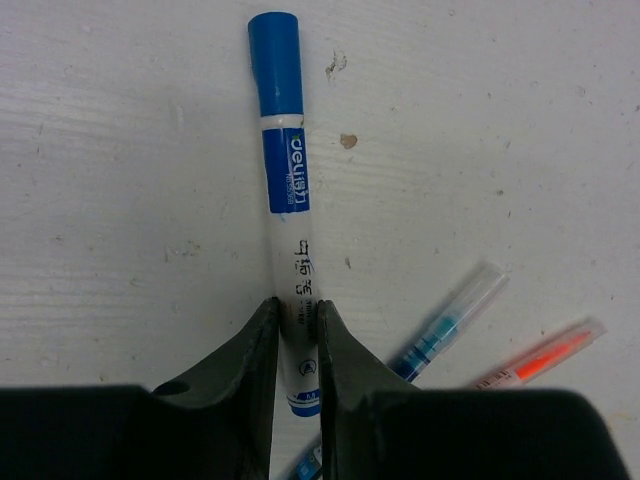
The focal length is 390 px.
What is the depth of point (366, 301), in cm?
16.0
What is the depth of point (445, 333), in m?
0.164
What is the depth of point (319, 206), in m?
0.148
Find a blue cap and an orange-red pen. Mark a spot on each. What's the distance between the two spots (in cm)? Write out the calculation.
Blue cap: pixel (274, 44), depth ≈ 12.1 cm
Orange-red pen: pixel (543, 357), depth ≈ 18.4 cm
Gap in the image plane ≈ 16.7 cm
Depth gap = 18.4 − 12.1 = 6.3 cm
Distance = √(gap in the image plane² + depth gap²) = √(16.7² + 6.3²) = 17.8 cm
